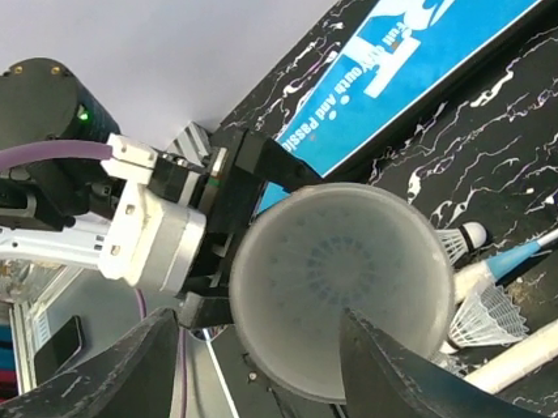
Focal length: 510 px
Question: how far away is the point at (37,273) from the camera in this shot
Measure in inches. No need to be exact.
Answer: 39 inches

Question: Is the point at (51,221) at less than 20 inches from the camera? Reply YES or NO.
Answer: YES

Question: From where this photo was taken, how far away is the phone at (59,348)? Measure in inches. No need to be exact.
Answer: 35 inches

